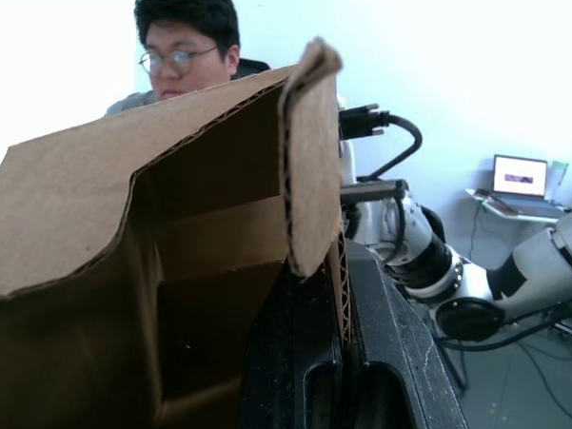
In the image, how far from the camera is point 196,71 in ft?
2.791

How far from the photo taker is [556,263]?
1.106 ft

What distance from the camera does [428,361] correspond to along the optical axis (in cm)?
6.1

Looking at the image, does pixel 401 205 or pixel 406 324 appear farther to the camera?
pixel 401 205

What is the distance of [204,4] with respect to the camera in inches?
31.86

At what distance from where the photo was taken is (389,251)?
1.150 feet

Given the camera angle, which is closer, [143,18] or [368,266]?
[368,266]

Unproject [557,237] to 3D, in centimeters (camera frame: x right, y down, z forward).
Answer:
(25.3, 2.1, 34.4)

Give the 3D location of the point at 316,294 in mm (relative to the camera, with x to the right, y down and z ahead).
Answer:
(6, 15, 69)

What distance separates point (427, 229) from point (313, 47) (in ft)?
1.071

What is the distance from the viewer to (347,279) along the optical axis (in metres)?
0.073

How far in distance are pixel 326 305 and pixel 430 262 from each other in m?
0.331

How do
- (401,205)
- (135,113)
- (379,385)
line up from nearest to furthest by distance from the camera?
(379,385) → (135,113) → (401,205)

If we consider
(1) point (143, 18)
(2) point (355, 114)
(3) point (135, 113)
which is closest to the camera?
(3) point (135, 113)

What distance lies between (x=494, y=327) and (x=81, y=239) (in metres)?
0.429

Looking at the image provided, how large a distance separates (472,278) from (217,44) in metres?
0.732

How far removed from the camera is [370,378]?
0.197 feet

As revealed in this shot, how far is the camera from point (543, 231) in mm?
365

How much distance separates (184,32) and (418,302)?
0.743 meters

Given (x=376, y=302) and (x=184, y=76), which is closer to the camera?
(x=376, y=302)

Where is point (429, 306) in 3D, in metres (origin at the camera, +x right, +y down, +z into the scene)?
(0.154, 0.099, 0.399)

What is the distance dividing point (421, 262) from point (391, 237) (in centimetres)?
5.2

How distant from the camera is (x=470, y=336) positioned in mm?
402
